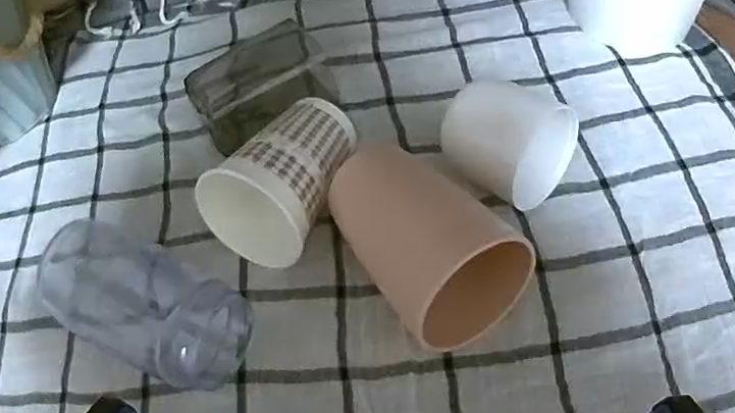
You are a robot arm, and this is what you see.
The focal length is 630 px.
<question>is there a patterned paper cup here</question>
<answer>Yes</answer>
